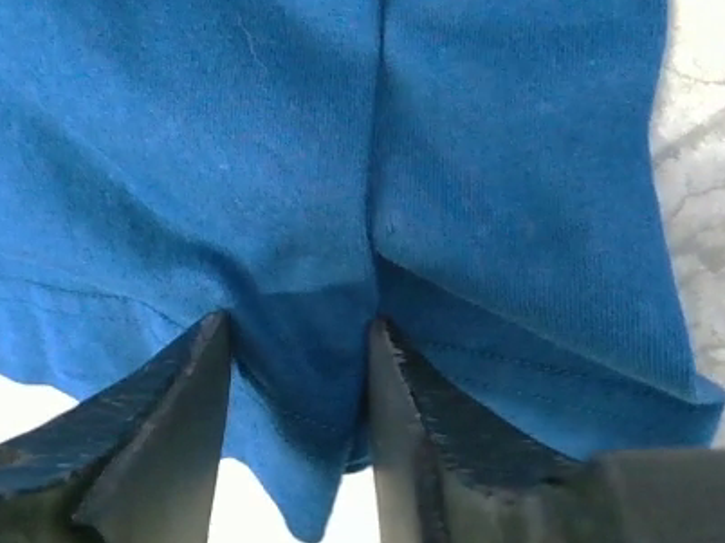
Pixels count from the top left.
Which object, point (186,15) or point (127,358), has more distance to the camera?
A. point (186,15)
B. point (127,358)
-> B
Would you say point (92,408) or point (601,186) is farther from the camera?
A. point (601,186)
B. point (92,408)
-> A
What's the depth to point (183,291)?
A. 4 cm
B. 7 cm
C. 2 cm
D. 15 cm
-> D
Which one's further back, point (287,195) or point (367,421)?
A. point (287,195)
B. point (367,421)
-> B
